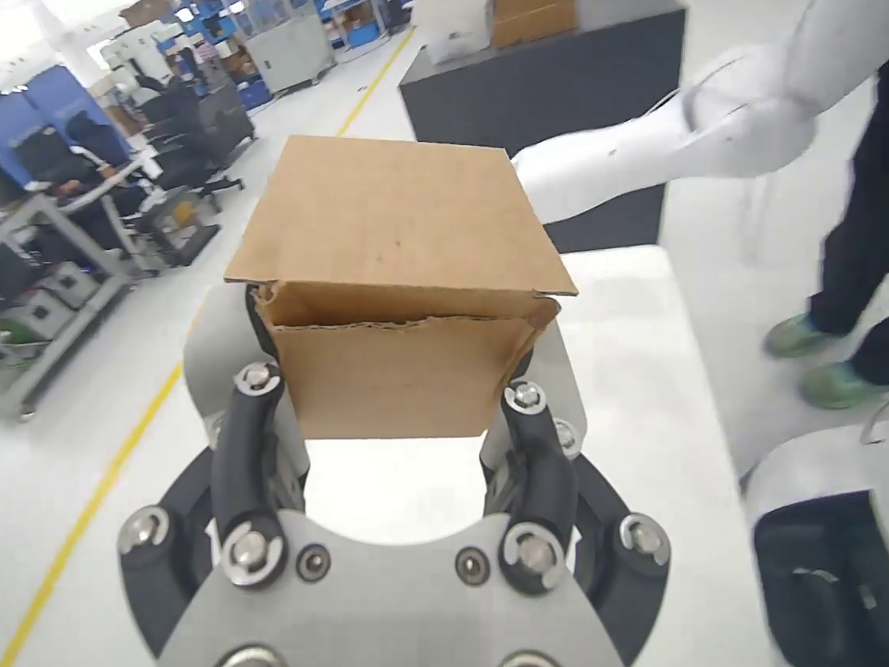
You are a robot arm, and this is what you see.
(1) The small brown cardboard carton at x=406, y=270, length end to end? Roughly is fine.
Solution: 4 in
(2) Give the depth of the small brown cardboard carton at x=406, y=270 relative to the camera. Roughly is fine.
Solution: 4 in
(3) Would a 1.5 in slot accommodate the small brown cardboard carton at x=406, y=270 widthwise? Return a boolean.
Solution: false
